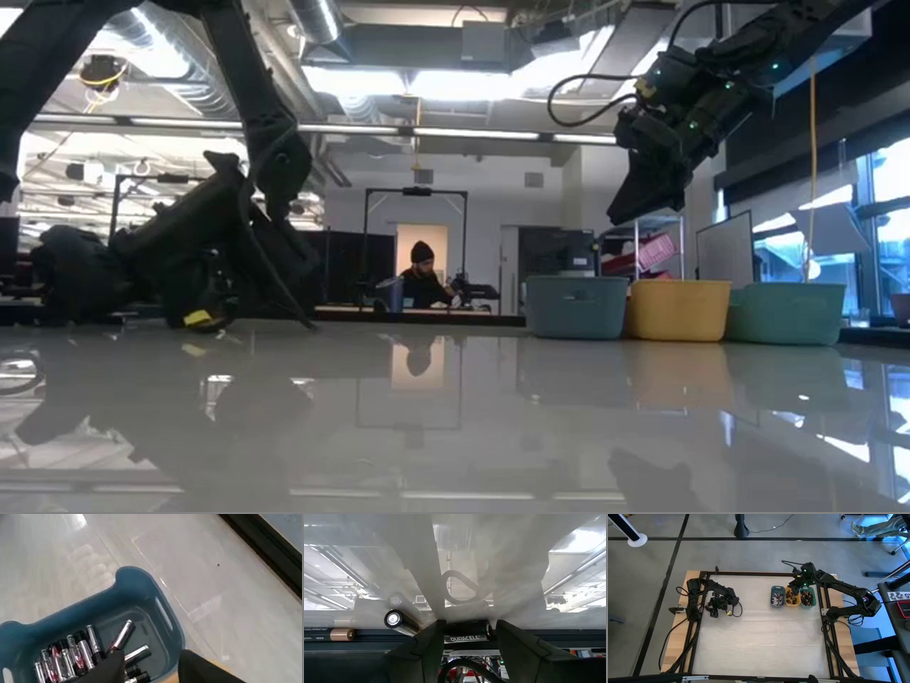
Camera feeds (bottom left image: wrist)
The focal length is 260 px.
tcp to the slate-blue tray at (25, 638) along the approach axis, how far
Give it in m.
0.132 metres or so.
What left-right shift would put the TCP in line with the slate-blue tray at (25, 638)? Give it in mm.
From here, 110 millimetres to the left.
